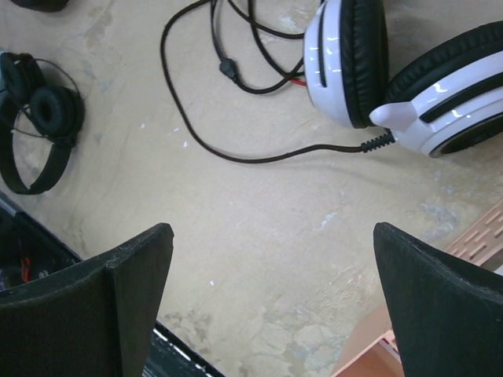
Which way must the white ear cup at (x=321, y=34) move to reach the headphones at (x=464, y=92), left or right?

right

Is the round padded earcup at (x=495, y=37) outside the sphere of radius 10 cm centered on the gripper fingertips? Write 1 for yes and 0 for no.

1

Toward the white ear cup, does the headphones need to move up or down in the image?

up

